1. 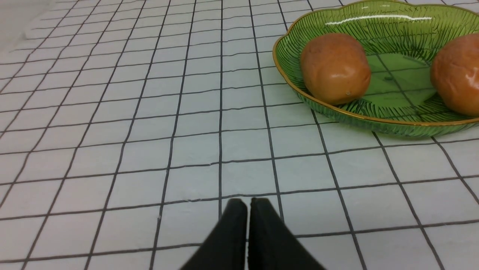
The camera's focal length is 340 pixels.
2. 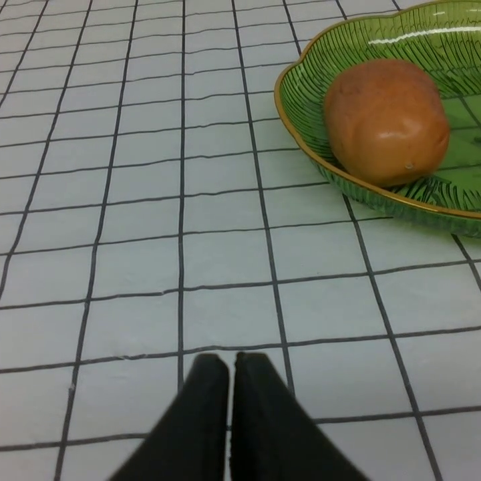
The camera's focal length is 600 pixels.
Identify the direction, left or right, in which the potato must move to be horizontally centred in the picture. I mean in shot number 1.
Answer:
left
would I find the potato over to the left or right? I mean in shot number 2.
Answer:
right
